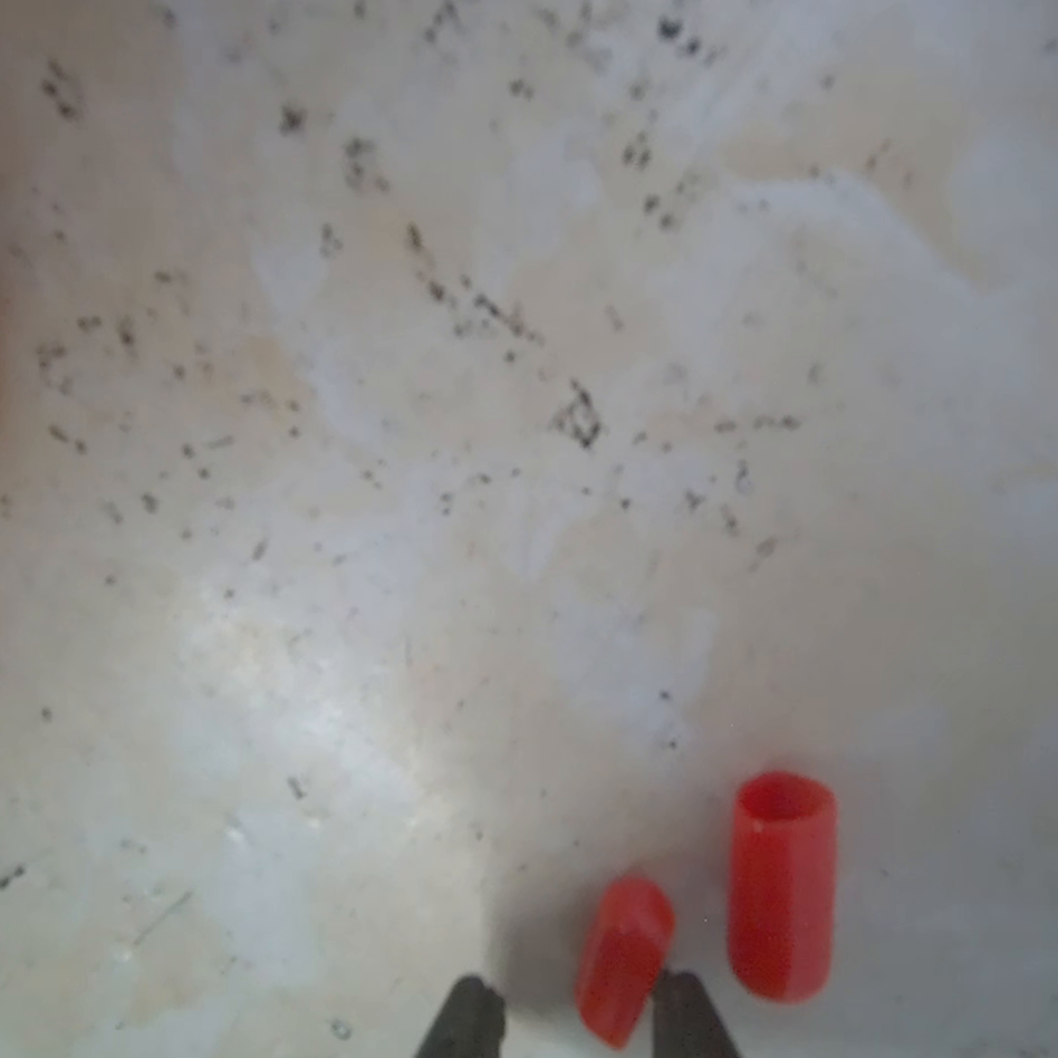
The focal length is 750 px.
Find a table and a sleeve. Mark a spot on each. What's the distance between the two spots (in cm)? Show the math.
Table: pixel (1032, 432), depth ≈ 7.8 cm
Sleeve: pixel (623, 956), depth ≈ 9.1 cm
Difference in the image plane ≈ 7.1 cm
Depth difference = 9.1 − 7.8 = 1.3 cm
Total distance = √(difference in the image plane² + depth difference²) = √(7.1² + 1.3²) = 7.2 cm
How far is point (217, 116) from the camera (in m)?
0.077
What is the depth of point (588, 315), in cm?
7.9
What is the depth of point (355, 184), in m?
0.078
